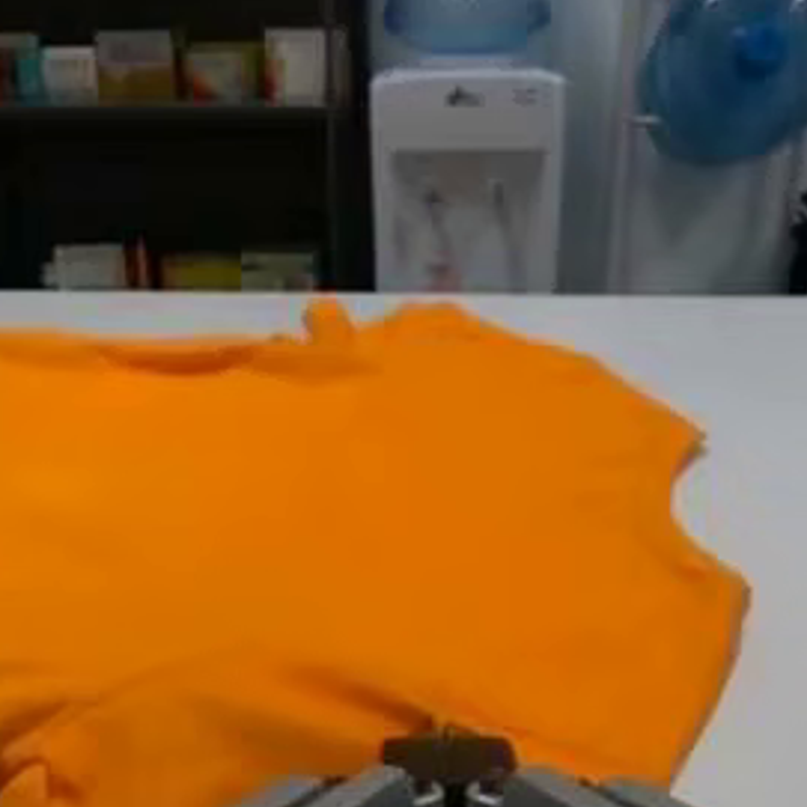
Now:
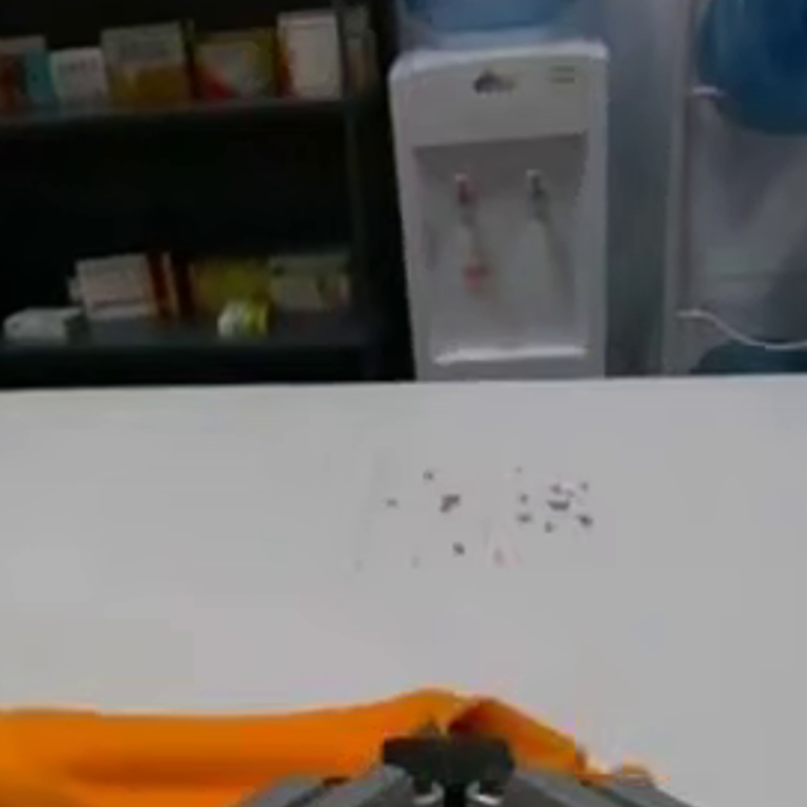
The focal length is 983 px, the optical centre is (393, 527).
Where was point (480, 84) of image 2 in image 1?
[452, 99]
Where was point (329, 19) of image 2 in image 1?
[316, 35]
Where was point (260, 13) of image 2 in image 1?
[252, 22]
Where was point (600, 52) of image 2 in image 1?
[558, 79]
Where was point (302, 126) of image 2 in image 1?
[284, 129]
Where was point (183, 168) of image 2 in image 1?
[162, 165]
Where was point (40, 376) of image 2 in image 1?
hidden
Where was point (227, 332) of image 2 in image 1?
hidden
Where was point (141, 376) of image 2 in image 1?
hidden
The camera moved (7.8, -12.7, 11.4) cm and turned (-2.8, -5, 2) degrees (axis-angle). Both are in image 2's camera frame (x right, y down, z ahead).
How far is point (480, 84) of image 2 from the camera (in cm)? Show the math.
Match in image 1: (452, 99)
Lens distortion: small
With the camera's turn undone = (452, 99) rotated by (2.8, 5, -2) degrees = (525, 33)
Parallax in y = 33 - 84 = -51 px
Pixels from centre = 33 - 527 = -494 px
Depth = (focal length * move down - pixels from centre * move ahead) / parallax = (983 * (-12.7) - (-494) * 11.4) / (-51) = (-12484.1 - (-5631.6)) / (-51) = -6852.5 / (-51) = 134.4 cm
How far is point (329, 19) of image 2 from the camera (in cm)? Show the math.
Match in image 1: (316, 35)
Lens distortion: small
With the camera's turn undone = (316, 35) rotated by (2.8, 5, -2) degrees = (383, -23)
Parallax in x = 383 - 329 = 54 px
Pixels from centre = 383 - 393 = -10 px
Depth = (focal length * move right - pixels from centre * move ahead) / parallax = (983 * 7.8 - (-10) * 11.4) / 54 = (7667.4 - (-114)) / 54 = 7781.4 / 54 = 144.1 cm
